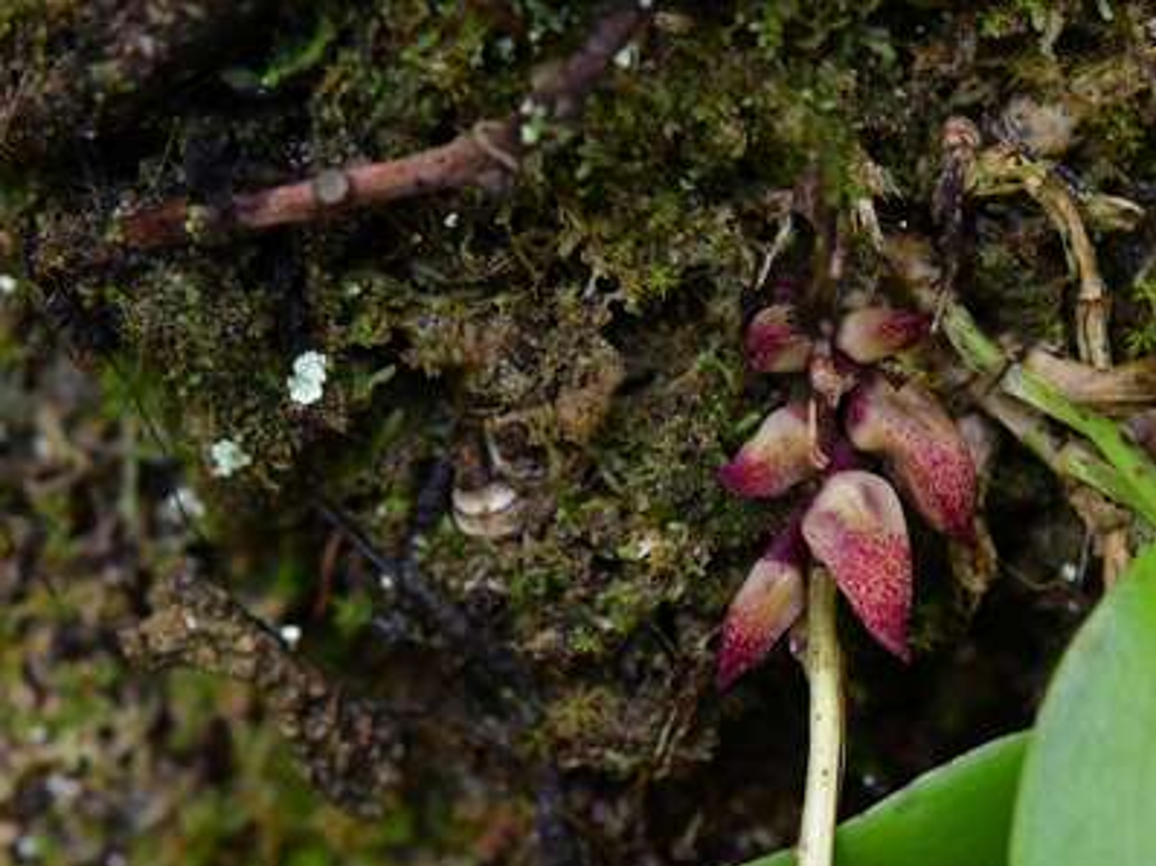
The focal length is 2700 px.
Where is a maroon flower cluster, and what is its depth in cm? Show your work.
Position in the image: (843, 478)
Opposite edges: (733, 681), (872, 306)
Size in the image = √((872 - 733)² + (681 - 306)²) = 400 px
Real size ≈ 2.2 cm
Distance = focal length · real size / size in the image = 2700 · 2.2 / 400 = 14.9 cm
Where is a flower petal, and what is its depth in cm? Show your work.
Position in the image: (864, 553)
Opposite edges: (837, 475), (904, 658)
Size in the image = √((904 - 837)² + (658 - 475)²) = 195 px
Real size ≈ 1.1 cm
Distance = focal length · real size / size in the image = 2700 · 1.1 / 195 = 15.2 cm
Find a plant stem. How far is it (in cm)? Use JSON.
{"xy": [820, 762], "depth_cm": 15.0}
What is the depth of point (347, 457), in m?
0.163
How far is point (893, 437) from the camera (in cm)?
15.1
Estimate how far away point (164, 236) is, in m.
0.151
